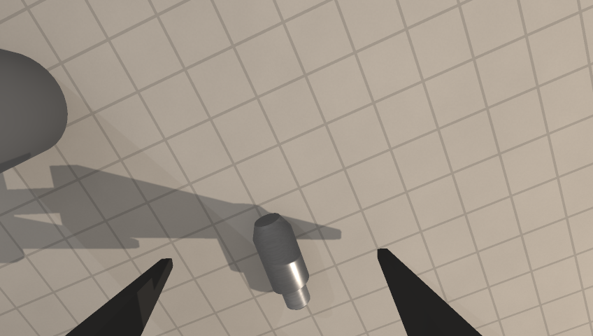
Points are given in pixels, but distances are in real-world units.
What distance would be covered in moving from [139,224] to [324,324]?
0.365 ft

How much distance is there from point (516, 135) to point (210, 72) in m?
0.144

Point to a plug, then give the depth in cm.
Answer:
[282, 259], 14.6 cm

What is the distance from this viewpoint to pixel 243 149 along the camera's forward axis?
0.151 metres

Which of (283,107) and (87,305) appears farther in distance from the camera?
(87,305)

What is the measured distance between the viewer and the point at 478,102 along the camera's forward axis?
5.82 inches

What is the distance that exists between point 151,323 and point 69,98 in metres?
0.122

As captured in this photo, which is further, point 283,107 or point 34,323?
point 34,323

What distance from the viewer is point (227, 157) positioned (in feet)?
0.500

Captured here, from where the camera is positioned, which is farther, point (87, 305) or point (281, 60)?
point (87, 305)

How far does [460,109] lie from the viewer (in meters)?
0.149

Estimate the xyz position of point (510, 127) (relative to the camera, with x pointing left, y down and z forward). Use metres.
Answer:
(-0.100, -0.019, 0.151)

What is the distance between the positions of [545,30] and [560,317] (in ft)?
0.508

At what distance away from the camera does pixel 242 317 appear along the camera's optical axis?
0.177 metres

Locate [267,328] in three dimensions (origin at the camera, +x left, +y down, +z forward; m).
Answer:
(0.016, 0.089, 0.180)

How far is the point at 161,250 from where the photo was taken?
0.165 m

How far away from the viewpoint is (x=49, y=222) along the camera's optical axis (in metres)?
0.160

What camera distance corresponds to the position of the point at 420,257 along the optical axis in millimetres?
169
